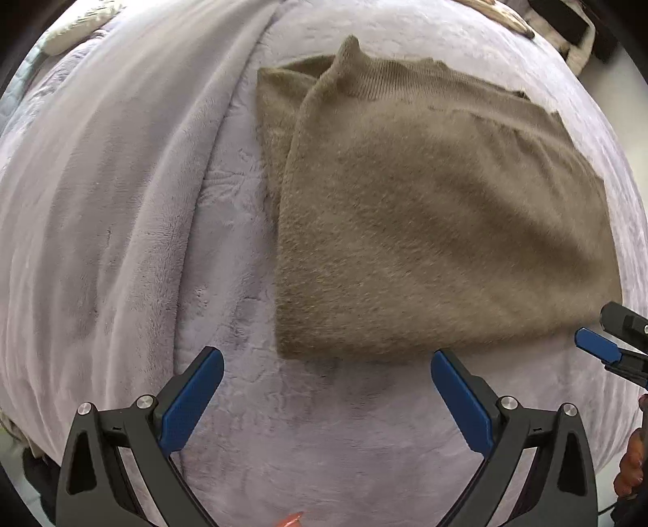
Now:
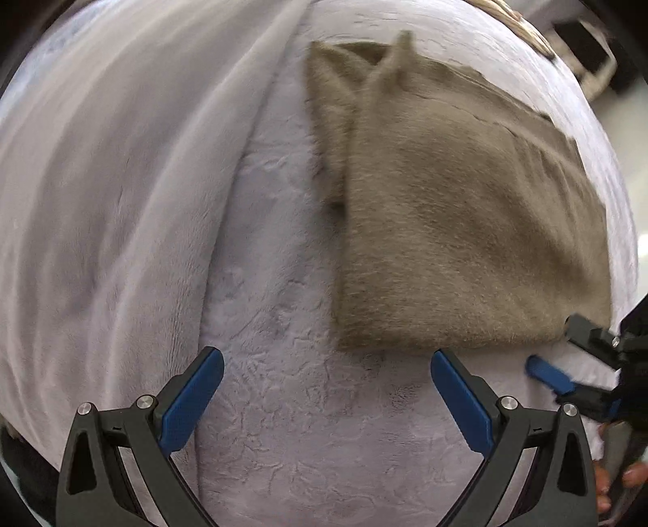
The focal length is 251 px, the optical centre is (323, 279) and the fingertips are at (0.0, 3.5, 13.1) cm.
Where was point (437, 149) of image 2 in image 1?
[380, 150]
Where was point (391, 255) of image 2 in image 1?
[322, 265]
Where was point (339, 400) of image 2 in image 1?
[297, 406]
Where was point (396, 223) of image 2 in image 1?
[330, 233]
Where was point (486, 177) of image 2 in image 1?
[439, 169]
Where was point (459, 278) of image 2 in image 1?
[410, 279]
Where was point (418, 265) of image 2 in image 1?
[355, 272]
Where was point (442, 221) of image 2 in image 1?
[387, 223]
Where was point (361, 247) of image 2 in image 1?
[287, 261]
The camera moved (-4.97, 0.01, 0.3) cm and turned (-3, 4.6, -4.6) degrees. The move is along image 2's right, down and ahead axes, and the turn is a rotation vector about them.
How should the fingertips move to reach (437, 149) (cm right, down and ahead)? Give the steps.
In image 1: (380, 150)
Lens distortion: too large to triangulate
Depth ≈ 15.2 cm
Right of the camera ≈ 8.4 cm
Down from the camera ≈ -9.5 cm
From the fingertips = (right, down, depth) - fingertips = (8.4, -9.5, 15.2) - (0.0, 3.5, 13.1) = (8.4, -13.0, 2.1) cm
Would the fingertips close on that exact spot? no
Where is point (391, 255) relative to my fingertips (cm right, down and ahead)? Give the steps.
In image 1: (322, 265)
Lens distortion: small
Corrected for the turn = (322, 265) rotated by (3, -4.6, 4.6) degrees = (303, 251)
Parallax in x = 303 - 391 = -88 px
Pixels from centre = 303 - 323 = -20 px
Depth = (focal length × move right - pixels from centre × move ahead) / parallax = (251 × (-4.97) - (-20) × 0.3) / (-88) = (-1247.47 - (-6)) / (-88) = -1241.47 / (-88) = 14.1 cm
Right of the camera = (x - centre x) × depth / focal length = (391 - 323) × 14.1 / 251 = 3.8 cm
Down from the camera = (y - centre y) × depth / focal length = (255 - 279) × 14.1 / 251 = -1.3 cm
From the fingertips = (right, down, depth) - fingertips = (3.8, -1.3, 14.1) - (0.0, 3.5, 13.1) = (3.8, -4.8, 1.0) cm
Would the fingertips close on that exact spot? no
